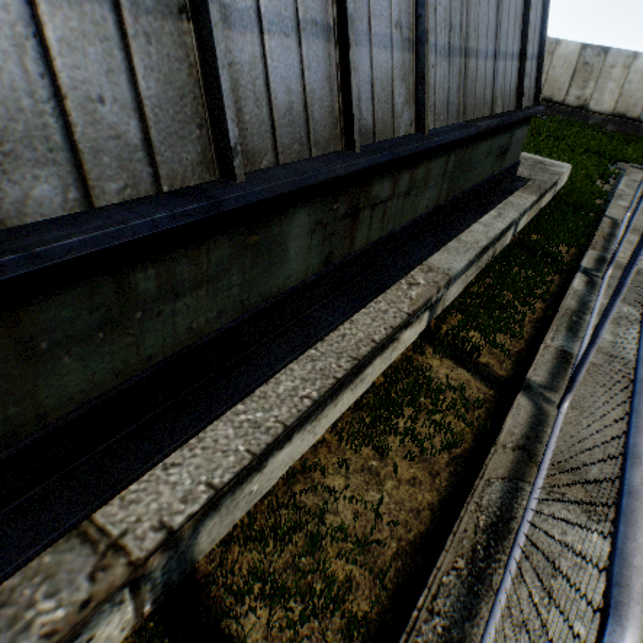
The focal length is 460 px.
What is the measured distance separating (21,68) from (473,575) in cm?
375

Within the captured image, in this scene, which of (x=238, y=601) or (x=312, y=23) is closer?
(x=238, y=601)

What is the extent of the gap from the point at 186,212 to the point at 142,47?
865 millimetres

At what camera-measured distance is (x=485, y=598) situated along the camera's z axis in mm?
2995

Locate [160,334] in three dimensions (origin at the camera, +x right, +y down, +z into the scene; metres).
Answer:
(-1.03, 0.07, 3.15)

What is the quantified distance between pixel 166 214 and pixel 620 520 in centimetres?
232

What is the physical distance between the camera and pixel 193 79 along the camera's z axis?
2712 mm

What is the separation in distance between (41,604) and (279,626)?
1.28 meters

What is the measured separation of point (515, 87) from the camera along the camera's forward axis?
25.7ft

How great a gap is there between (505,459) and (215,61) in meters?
3.70

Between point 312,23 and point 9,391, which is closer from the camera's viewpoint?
point 9,391

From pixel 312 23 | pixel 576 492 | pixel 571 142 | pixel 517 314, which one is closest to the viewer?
pixel 312 23

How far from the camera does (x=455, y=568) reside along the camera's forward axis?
3145mm

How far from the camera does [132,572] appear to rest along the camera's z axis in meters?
2.54

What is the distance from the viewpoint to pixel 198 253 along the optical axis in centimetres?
311

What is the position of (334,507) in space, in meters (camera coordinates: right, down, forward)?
(0.12, 1.42, 3.67)

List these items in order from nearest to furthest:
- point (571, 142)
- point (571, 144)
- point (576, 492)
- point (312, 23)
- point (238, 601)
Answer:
point (238, 601), point (312, 23), point (576, 492), point (571, 144), point (571, 142)

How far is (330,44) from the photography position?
359 cm

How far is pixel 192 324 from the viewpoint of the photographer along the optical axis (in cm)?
335

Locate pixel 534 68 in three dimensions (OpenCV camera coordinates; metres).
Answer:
(4.27, -5.05, 8.62)

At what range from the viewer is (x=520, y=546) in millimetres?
2937

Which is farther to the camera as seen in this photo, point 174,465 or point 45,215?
point 174,465

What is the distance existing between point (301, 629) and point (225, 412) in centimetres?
143
